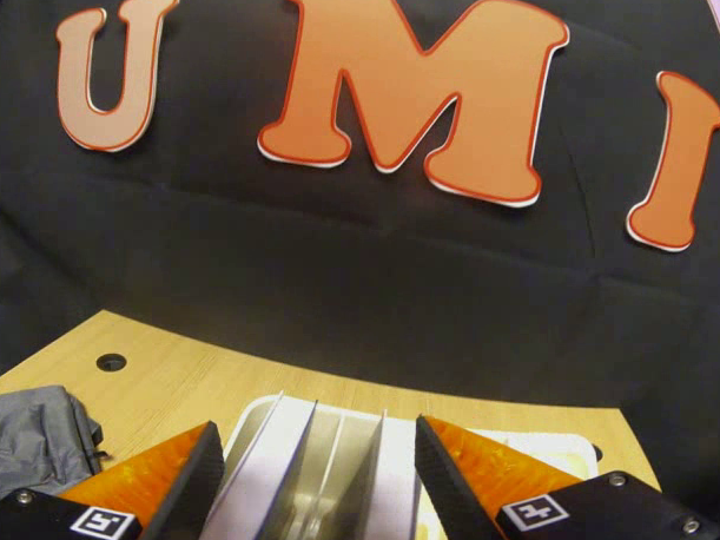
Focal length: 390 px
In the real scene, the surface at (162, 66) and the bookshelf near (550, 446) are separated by 73.8 cm, point to point.
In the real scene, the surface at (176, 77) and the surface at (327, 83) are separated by 23.5 cm, point to point.
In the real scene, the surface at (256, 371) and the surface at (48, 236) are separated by 57.7 cm, point to point.
